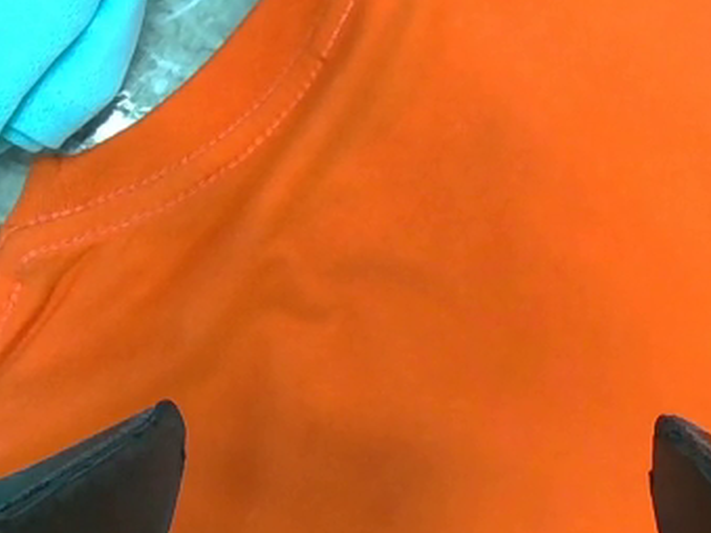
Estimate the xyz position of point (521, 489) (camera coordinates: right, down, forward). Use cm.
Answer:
(6.1, 8.2, 29.1)

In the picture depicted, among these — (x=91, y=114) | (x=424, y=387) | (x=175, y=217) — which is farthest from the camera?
(x=424, y=387)

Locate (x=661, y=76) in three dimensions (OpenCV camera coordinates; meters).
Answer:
(0.115, -0.071, 0.304)

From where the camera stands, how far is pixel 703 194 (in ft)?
1.022

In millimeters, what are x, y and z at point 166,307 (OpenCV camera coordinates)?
(-55, 13, 251)

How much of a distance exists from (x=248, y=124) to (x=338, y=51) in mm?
37

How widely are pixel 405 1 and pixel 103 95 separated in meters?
0.102

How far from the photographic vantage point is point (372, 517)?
0.900 ft

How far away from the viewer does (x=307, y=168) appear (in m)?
0.263

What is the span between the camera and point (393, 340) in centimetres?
27.5

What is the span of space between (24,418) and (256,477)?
0.230 feet

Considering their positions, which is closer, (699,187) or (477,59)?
(477,59)

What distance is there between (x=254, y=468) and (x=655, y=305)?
0.162 metres

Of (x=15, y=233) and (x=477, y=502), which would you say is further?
(x=477, y=502)

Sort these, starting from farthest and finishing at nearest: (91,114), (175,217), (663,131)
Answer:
(663,131)
(175,217)
(91,114)

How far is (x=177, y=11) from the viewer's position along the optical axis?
0.829 feet

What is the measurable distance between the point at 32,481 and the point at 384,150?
0.182 m

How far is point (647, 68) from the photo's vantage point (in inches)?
11.86

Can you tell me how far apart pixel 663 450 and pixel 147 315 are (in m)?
0.163

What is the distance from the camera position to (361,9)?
0.875ft

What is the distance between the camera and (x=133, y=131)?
9.73 inches

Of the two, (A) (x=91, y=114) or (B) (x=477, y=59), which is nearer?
(A) (x=91, y=114)

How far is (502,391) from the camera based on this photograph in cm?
28.8
